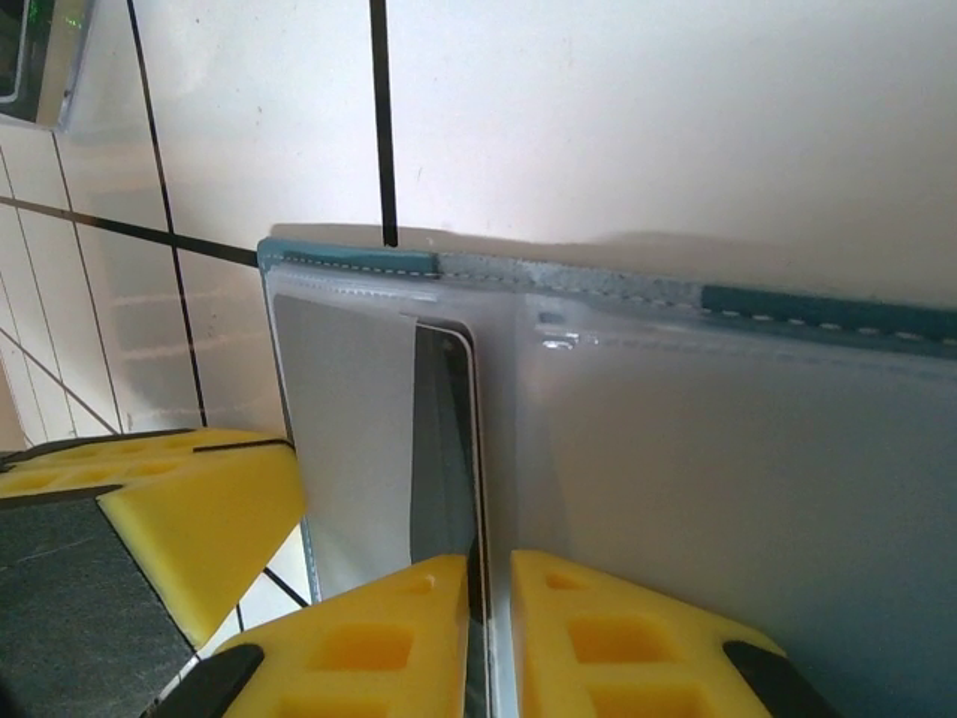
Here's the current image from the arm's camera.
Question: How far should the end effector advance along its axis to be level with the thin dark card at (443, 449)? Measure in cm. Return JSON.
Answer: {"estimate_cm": 0.9}

